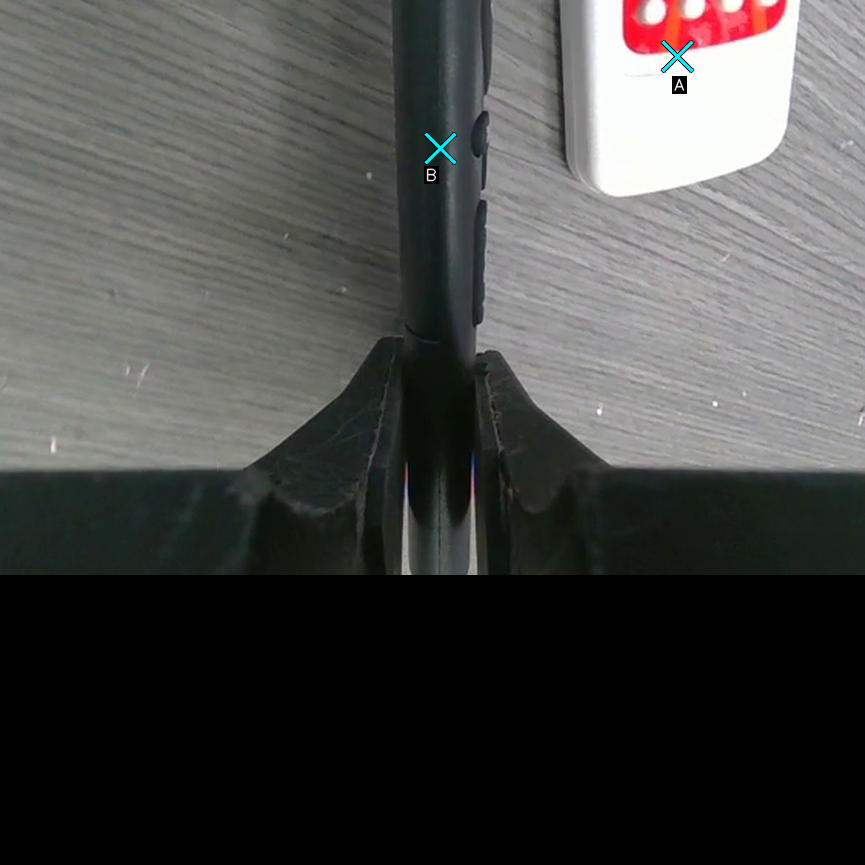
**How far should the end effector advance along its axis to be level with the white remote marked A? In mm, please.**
42 mm

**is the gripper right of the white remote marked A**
No

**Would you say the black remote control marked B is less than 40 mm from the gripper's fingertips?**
No

